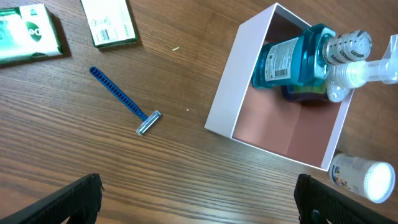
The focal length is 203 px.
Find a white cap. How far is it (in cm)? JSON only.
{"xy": [376, 180], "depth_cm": 38.3}
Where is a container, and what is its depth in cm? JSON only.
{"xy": [238, 87], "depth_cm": 27.9}
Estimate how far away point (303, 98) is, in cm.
35.1
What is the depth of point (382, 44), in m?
0.477
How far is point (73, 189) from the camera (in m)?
0.075
